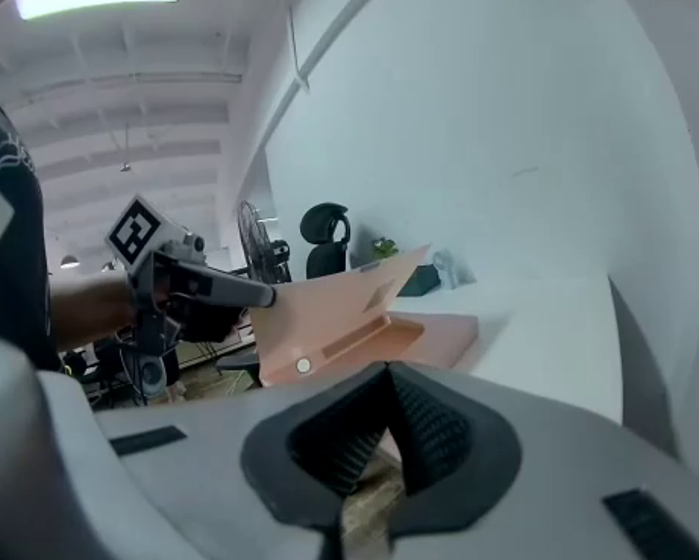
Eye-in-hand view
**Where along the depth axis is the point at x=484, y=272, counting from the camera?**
Its depth is about 63.6 cm.

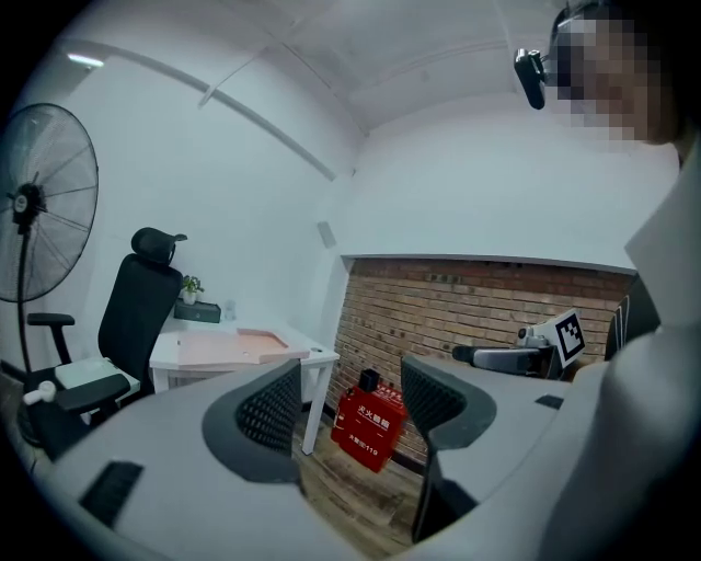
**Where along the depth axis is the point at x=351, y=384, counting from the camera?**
Its depth is about 116.2 cm.

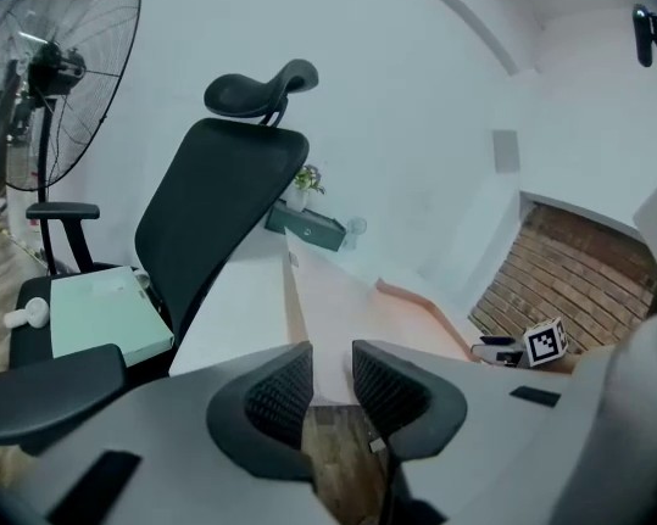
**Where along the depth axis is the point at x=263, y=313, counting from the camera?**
Its depth is about 22.4 cm.

